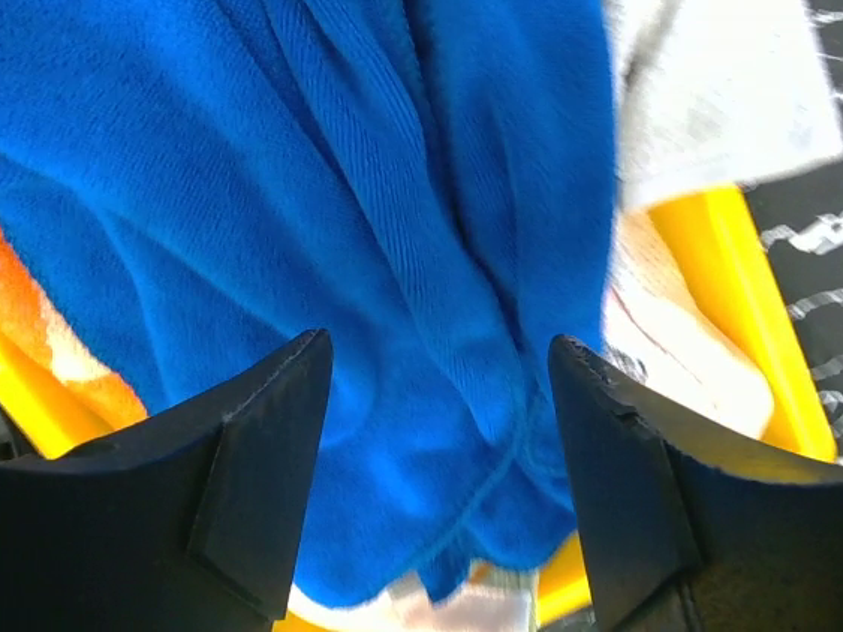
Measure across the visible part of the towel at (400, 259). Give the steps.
Physical span ≈ 16.9 cm
Opposite edges: (21, 259), (607, 259)
Span in the image = 607 − 21 = 586 px
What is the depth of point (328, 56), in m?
0.143
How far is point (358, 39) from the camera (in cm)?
14.0
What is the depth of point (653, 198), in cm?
18.9
